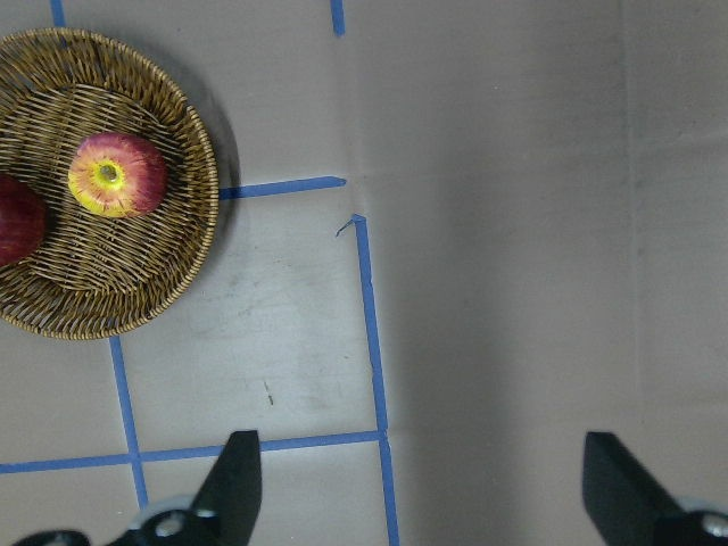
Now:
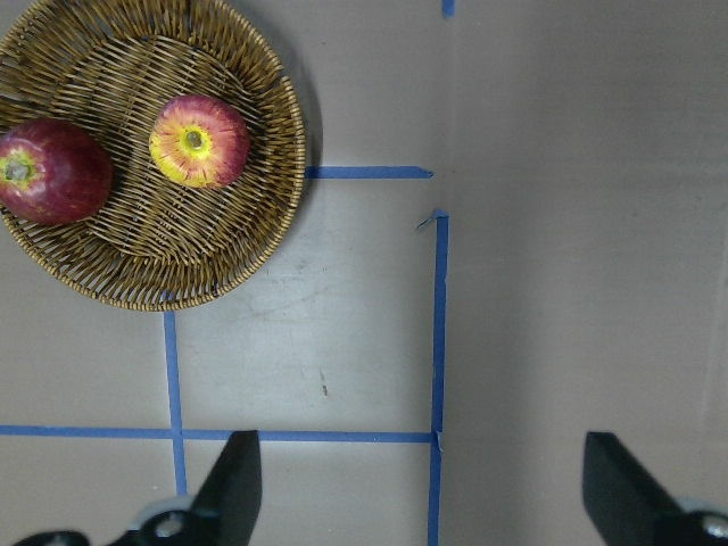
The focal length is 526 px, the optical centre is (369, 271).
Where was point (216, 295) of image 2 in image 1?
[150, 317]
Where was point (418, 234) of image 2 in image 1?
[339, 240]
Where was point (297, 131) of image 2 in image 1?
[207, 155]
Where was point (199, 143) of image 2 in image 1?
[114, 176]
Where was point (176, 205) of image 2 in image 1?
[110, 238]
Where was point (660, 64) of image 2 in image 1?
[542, 56]
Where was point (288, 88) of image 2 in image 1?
[194, 116]
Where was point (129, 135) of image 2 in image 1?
[59, 178]
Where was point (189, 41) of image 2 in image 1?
[105, 85]
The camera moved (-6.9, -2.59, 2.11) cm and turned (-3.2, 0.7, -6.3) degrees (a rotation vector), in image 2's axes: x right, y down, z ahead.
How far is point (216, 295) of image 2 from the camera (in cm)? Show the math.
In image 1: (150, 317)
Lens distortion: small
With the camera's turn undone = (150, 317) rotated by (3.2, -0.7, 6.3) degrees = (141, 263)
Disparity in x = 141 − 216 = -75 px
Pixels from centre = 141 − 369 = -228 px
Depth = (focal length × move right − pixels from centre × move ahead) ÷ disparity = (526 × (-6.9) − (-228) × 2.11) ÷ (-75) = (-3629.4 − (-481.08)) ÷ (-75) = -3148.32 ÷ (-75) = 42.0 cm
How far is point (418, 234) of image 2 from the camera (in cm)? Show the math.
In image 1: (339, 240)
Lens distortion: small
With the camera's turn undone = (339, 240) rotated by (3.2, -0.7, 6.3) degrees = (338, 207)
Disparity in x = 338 − 418 = -80 px
Pixels from centre = 338 − 369 = -31 px
Depth = (focal length × move right − pixels from centre × move ahead) ÷ disparity = (526 × (-6.9) − (-31) × 2.11) ÷ (-80) = (-3629.4 − (-65.41)) ÷ (-80) = -3563.99 ÷ (-80) = 44.5 cm
